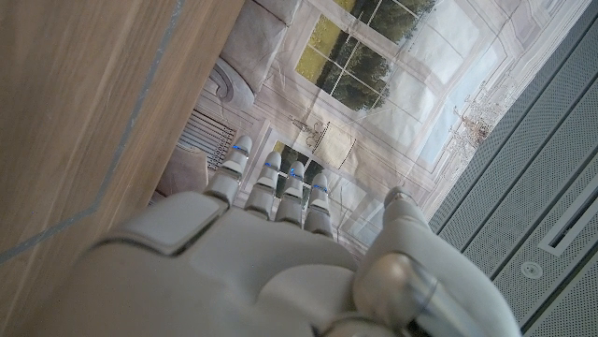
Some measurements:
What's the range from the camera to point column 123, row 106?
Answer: roughly 30.2 cm
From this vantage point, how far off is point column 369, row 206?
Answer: roughly 75.1 cm
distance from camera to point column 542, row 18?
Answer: roughly 62.0 cm
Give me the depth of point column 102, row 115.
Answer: roughly 27.3 cm
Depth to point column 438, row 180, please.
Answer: roughly 73.8 cm
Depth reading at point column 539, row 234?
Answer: roughly 105.4 cm
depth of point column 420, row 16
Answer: roughly 55.3 cm
